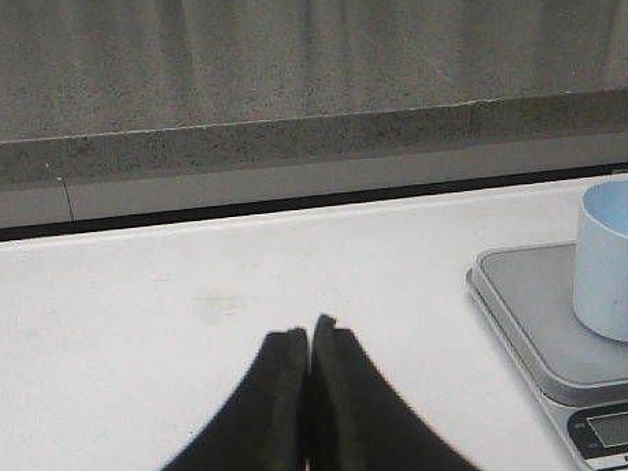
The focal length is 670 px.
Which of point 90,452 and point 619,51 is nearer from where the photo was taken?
point 90,452

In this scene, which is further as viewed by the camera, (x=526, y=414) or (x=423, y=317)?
(x=423, y=317)

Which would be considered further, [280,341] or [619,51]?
[619,51]

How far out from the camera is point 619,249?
384 mm

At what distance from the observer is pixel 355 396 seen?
95 mm

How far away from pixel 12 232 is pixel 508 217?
1.494 ft

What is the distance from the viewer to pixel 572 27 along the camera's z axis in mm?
817

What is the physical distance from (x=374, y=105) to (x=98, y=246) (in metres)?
0.278

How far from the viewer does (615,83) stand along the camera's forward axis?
64.8 centimetres

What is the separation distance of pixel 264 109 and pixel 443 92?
0.173 m

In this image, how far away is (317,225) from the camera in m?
0.617

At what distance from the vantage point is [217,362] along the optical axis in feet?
1.534

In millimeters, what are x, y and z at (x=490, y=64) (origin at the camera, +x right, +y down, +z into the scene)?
(186, -180, 705)

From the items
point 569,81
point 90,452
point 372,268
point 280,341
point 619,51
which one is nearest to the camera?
point 280,341

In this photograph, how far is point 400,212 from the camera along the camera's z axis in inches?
25.09

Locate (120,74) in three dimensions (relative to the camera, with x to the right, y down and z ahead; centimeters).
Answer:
(-20.2, -16.8, 69.6)

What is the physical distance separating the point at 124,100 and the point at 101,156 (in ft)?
0.267

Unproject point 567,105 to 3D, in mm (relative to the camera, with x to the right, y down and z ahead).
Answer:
(239, -123, 636)

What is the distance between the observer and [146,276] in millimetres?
555

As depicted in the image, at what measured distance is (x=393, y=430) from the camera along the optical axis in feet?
0.279

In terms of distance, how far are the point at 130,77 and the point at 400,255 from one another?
339mm

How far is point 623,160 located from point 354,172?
0.292m

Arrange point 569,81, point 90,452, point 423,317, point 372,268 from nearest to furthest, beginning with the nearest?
point 90,452 < point 423,317 < point 372,268 < point 569,81
